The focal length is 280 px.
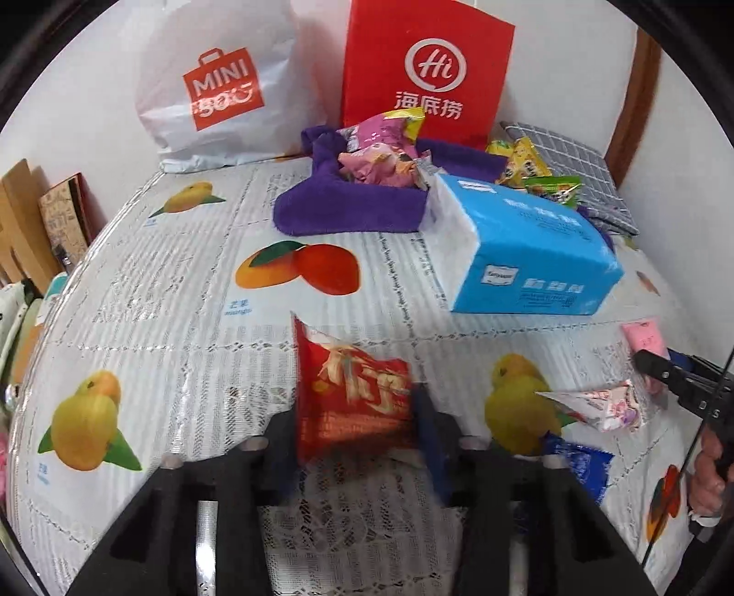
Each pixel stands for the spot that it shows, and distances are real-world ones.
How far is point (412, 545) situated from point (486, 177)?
42.2 centimetres

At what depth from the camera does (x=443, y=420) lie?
0.089 metres

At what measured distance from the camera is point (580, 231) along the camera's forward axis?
0.516 feet

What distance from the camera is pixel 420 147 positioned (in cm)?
33.8

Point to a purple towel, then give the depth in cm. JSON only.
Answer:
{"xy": [349, 206], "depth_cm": 19.9}

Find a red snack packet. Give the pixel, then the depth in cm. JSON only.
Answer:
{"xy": [349, 381], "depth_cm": 9.8}

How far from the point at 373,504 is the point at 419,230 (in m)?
0.195

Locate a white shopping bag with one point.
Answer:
[216,92]

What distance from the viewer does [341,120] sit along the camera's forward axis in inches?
13.39

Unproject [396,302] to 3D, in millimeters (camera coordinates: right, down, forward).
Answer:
(21, -10, 170)

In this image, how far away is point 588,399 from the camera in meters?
0.087

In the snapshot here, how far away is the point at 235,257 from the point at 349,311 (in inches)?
3.69

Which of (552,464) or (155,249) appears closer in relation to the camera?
(552,464)

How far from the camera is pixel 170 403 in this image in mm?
112

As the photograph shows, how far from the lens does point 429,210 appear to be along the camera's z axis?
0.637 ft

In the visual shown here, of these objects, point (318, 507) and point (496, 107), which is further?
point (496, 107)

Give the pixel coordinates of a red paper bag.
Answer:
[427, 69]

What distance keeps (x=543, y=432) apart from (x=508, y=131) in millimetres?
499

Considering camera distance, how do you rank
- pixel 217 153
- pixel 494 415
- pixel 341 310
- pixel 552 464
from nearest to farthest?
pixel 552 464 → pixel 494 415 → pixel 341 310 → pixel 217 153

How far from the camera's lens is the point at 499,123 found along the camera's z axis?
397mm

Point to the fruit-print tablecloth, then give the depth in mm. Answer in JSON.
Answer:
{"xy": [193, 321], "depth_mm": 144}

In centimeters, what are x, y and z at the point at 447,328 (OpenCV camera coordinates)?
(5.0, 0.6, 16.1)
